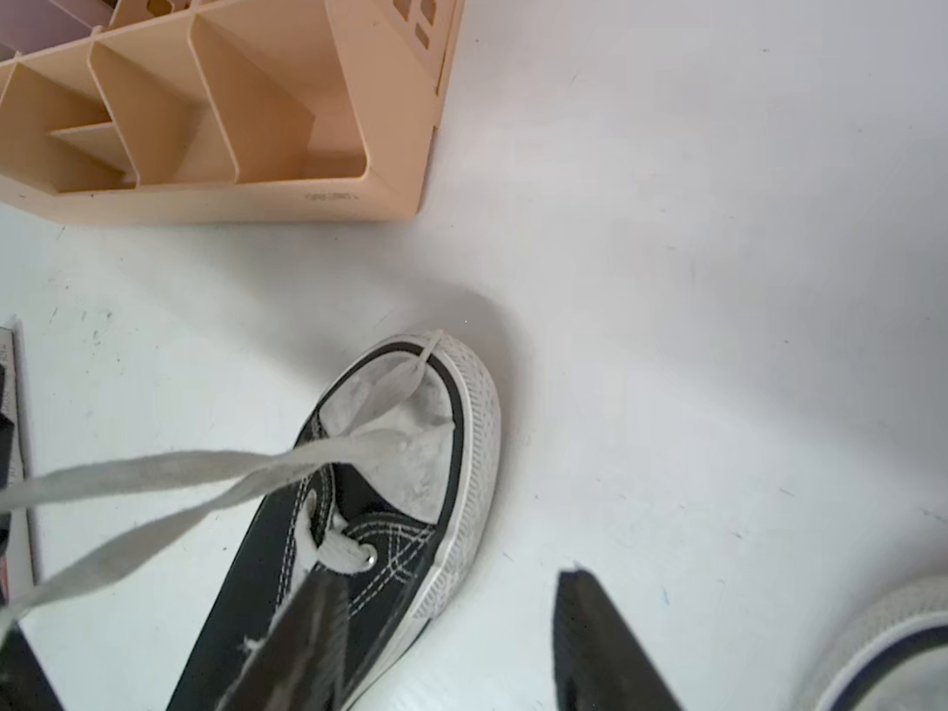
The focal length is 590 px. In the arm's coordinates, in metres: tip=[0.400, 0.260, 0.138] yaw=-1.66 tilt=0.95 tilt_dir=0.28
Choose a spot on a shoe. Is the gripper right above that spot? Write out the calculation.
Shoe: at (382, 523)
Spot straight below the gripper: (608, 568)
Gap right in the picture ≈ -0.068 m
Gap up in the picture ≈ 0.013 m
Picture right, in the arm's axes = (cos(yaw), sin(yaw)) = (cos(-1.66), sin(-1.66)) = (-0.089, -0.996)
Picture up, in the arm's axes = (-sin(yaw), cos(yaw)) = (0.996, -0.089)
Move = gap right × picture right + gap up × picture up = -0.068 × (-0.089, -0.996) + 0.013 × (0.996, -0.089) = (0.019, 0.067) m
New position = tip + move = (0.400, 0.260) + (0.019, 0.067) = (0.419, 0.327) m
Distance to move = √(0.019² + 0.067²) = 0.070 m
Lined up (within 0.02 m)? 0.070 ≥ 0.02, so no
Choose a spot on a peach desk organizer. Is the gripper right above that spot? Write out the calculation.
Peach desk organizer: at (254, 95)
Spot straight below the gripper: (608, 568)
Gap right in the picture ≈ -0.147 m
Gap up in the picture ≈ 0.204 m
Picture right, in the arm's axes = (cos(yaw), sin(yaw)) = (cos(-1.66), sin(-1.66)) = (-0.089, -0.996)
Picture up, in the arm's axes = (-sin(yaw), cos(yaw)) = (0.996, -0.089)
Move = gap right × picture right + gap up × picture up = -0.147 × (-0.089, -0.996) + 0.204 × (0.996, -0.089) = (0.216, 0.128) m
New position = tip + move = (0.400, 0.260) + (0.216, 0.128) = (0.616, 0.388) m
Distance to move = √(0.216² + 0.128²) = 0.251 m
Lined up (within 0.02 m)? 0.251 ≥ 0.02, so no
